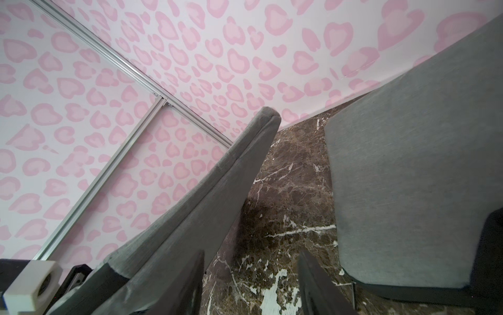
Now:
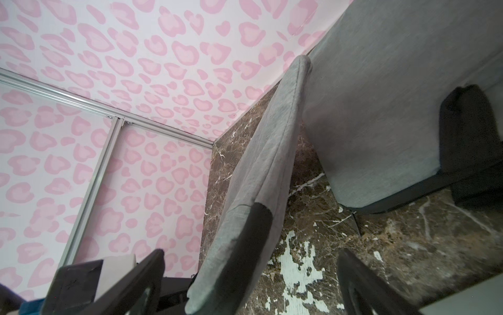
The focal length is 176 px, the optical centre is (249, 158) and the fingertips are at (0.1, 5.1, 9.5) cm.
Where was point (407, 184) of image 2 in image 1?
[424, 284]
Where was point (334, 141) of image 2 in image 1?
[355, 199]
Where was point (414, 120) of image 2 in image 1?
[453, 216]
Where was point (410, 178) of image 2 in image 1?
[429, 279]
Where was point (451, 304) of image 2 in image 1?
out of view
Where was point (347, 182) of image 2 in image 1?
[356, 249]
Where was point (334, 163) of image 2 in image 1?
[348, 222]
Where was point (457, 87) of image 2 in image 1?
out of view
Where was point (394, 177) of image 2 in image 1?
[410, 268]
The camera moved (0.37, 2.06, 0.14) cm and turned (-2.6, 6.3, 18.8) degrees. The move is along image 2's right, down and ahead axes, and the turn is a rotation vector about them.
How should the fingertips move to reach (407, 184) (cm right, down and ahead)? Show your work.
Same point in image 1: (424, 284)
Lens distortion: small, but non-square pixels can throw off triangulation
Estimated depth ≈ 18.7 cm
Right of the camera ≈ 16.8 cm
Down from the camera ≈ 2.6 cm
From the fingertips = (right, down, depth) - fingertips = (16.8, 2.6, 18.7) - (0.1, 5.1, 9.5) = (16.7, -2.5, 9.2) cm
If I closed now, would that point be between the fingertips? no
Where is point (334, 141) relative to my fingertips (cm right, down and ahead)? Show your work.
Same point in image 1: (355, 199)
Lens distortion: small, but non-square pixels can throw off triangulation
Estimated depth ≈ 27.6 cm
Right of the camera ≈ 13.3 cm
Down from the camera ≈ -2.5 cm
From the fingertips = (right, down, depth) - fingertips = (13.3, -2.5, 27.6) - (0.1, 5.1, 9.5) = (13.2, -7.6, 18.1) cm
If I closed now, would that point be between the fingertips? no
